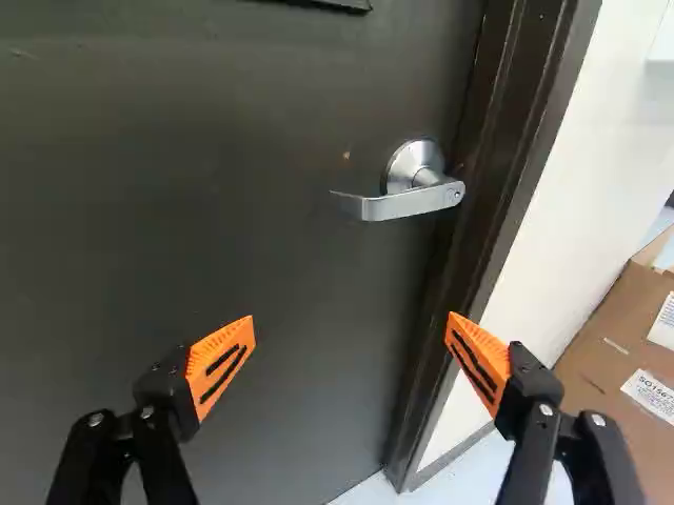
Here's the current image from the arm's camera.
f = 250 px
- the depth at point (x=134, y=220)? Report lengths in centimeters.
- Point (x=134, y=220) sits about 20.6 cm away.
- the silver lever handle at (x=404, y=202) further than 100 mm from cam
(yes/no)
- yes
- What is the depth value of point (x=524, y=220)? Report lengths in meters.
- 0.326 m.
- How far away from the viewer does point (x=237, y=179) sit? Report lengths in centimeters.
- It's 22.6 cm away.
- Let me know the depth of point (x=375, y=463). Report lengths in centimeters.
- Its depth is about 79.2 cm.
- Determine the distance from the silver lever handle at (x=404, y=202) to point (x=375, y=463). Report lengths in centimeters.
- 89.0 cm
